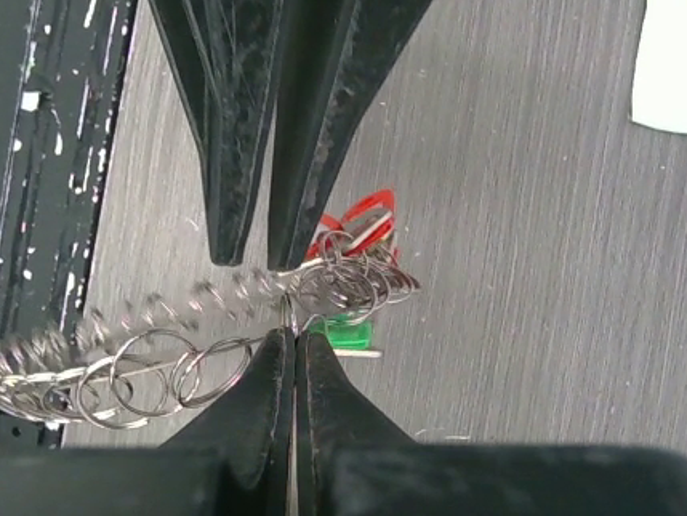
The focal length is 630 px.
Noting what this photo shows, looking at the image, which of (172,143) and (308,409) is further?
(172,143)

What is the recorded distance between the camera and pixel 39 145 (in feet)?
1.325

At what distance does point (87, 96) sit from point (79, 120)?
0.055ft

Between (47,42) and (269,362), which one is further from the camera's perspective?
(47,42)

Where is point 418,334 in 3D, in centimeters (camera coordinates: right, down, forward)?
(5.1, 5.2, 43.4)

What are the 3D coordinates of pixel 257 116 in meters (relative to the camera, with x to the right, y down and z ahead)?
(-0.017, -0.028, 0.125)

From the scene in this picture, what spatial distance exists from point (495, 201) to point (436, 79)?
92mm

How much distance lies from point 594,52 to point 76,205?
368mm

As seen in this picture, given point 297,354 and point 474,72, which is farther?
point 474,72

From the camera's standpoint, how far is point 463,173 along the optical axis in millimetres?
436

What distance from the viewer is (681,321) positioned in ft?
1.489

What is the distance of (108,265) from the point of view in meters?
0.410

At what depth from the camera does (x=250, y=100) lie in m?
0.122

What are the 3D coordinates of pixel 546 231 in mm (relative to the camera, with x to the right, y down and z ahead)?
(140, -18, 443)

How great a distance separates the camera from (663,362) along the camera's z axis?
17.83 inches

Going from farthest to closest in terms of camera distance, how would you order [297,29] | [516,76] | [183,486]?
[516,76] → [297,29] → [183,486]

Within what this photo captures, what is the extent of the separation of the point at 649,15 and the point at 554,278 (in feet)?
0.630

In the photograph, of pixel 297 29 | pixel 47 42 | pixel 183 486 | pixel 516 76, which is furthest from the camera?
pixel 516 76

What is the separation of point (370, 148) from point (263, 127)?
307 mm

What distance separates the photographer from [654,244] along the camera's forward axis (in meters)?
0.451

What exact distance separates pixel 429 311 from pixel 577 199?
129mm

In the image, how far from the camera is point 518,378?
1.450 ft

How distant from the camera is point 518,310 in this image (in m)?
0.441
